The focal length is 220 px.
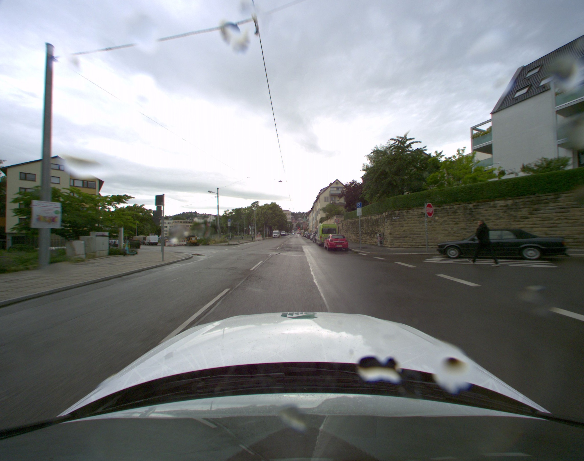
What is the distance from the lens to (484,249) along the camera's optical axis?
819cm

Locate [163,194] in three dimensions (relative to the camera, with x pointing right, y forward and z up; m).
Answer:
(-7.45, 12.24, 1.94)

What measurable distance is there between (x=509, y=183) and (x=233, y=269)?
53.9 ft

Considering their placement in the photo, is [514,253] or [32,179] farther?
[32,179]

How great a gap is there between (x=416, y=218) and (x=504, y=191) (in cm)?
495

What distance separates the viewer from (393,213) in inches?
689

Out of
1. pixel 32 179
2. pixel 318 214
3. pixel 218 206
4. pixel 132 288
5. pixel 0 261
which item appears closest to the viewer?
pixel 132 288

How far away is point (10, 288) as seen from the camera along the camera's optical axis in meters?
6.27

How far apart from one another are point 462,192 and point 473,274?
10628 millimetres

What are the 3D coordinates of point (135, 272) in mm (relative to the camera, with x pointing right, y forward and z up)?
(-6786, 9256, -1791)

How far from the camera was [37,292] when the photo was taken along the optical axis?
5850 mm

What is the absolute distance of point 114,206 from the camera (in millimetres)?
19750

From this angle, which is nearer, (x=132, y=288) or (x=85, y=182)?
(x=132, y=288)

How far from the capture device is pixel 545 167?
1316 cm

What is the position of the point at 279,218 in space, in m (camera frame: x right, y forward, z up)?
(-5.94, 79.46, 4.02)

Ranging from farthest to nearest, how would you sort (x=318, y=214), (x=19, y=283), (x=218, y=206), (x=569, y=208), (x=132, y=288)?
(x=318, y=214), (x=218, y=206), (x=569, y=208), (x=19, y=283), (x=132, y=288)

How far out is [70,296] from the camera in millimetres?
5677

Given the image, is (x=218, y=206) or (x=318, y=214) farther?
(x=318, y=214)

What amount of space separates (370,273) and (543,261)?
698cm

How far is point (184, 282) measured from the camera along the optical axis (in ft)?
22.8

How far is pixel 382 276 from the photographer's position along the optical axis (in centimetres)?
702

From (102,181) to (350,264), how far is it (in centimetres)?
5953

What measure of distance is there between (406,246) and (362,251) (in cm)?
352
